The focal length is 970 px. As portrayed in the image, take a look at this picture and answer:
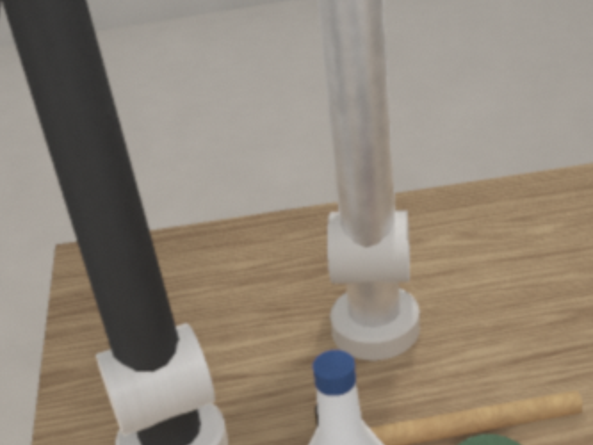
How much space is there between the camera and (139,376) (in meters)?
0.937

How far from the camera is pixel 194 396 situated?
954mm

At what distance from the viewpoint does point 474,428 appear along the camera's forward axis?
997mm

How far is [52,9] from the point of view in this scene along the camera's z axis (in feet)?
2.623

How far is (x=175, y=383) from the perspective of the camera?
943 millimetres
